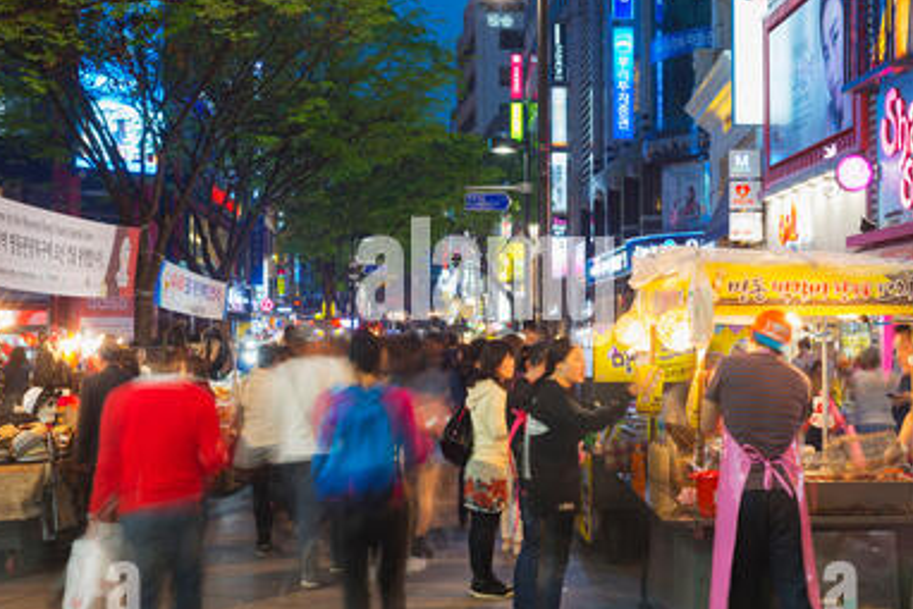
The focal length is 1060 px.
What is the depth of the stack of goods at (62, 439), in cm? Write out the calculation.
Opposite edges: (62, 424), (62, 459)
Physical size ≈ 35.0 cm
Size in pixels = 459 - 424 = 35 px
Depth = focal length · physical size / size in pixels = 1060 · 35.0 / 35 = 1060.0 cm
